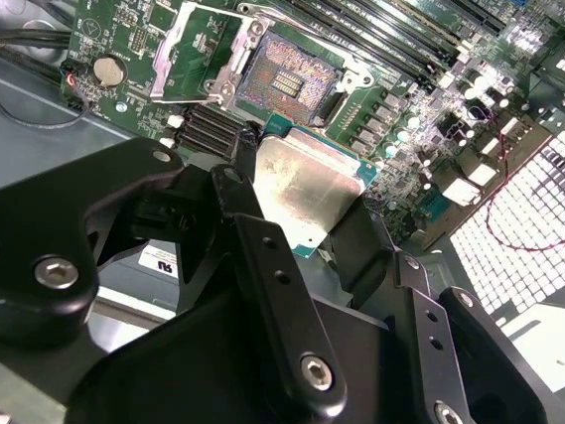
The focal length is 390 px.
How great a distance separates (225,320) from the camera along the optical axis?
75 mm

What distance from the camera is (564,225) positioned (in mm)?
227

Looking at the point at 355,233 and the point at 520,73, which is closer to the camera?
the point at 355,233

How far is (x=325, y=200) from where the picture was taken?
0.485 feet

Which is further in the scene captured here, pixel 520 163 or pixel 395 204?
pixel 395 204

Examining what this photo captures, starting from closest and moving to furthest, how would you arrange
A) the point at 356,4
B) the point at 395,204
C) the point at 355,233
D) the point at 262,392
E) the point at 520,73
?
the point at 262,392, the point at 355,233, the point at 356,4, the point at 520,73, the point at 395,204

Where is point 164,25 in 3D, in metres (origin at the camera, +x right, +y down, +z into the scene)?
(-0.078, -0.123, 0.252)

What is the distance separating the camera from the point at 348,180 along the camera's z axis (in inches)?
5.67

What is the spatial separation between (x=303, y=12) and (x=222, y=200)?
0.626ft

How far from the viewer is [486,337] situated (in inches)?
3.99

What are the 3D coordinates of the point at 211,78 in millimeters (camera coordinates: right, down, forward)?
(-50, -94, 273)

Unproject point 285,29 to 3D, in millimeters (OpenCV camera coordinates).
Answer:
(2, -118, 249)

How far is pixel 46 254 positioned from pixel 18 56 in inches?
11.43

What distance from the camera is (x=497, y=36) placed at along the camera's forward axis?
251 mm

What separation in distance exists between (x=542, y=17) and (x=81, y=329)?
11.91 inches

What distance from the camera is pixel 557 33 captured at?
0.251 m

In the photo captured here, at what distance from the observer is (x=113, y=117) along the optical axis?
29.2 centimetres

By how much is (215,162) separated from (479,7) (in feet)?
0.701

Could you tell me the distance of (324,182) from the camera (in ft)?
0.472

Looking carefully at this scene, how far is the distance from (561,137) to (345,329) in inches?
9.54

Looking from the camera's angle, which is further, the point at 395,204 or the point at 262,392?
the point at 395,204

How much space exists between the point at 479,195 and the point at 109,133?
0.278 metres

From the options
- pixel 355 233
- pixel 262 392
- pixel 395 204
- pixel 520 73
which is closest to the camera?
pixel 262 392
